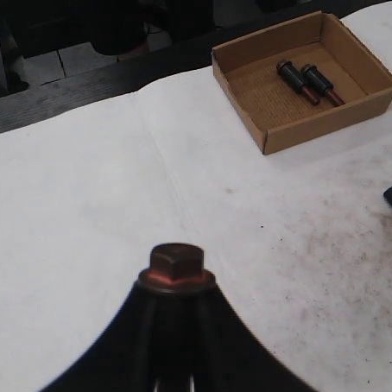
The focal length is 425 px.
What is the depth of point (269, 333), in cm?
37.0
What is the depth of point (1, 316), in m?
0.406
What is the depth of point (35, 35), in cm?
168.9
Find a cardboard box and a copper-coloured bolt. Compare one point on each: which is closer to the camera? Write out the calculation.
Cardboard box: pixel (327, 116), depth ≈ 45.2 cm
Copper-coloured bolt: pixel (177, 262), depth ≈ 10.6 cm
Comparison: 10.6 < 45.2
Closer: copper-coloured bolt
